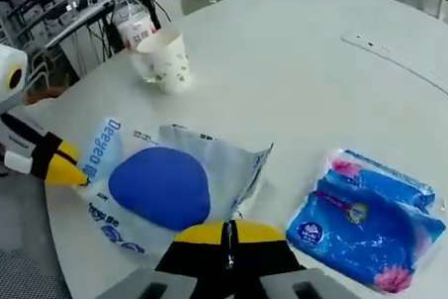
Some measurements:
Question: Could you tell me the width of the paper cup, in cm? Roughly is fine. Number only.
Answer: 5

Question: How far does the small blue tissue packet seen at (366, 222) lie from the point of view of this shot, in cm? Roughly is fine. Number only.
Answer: 13

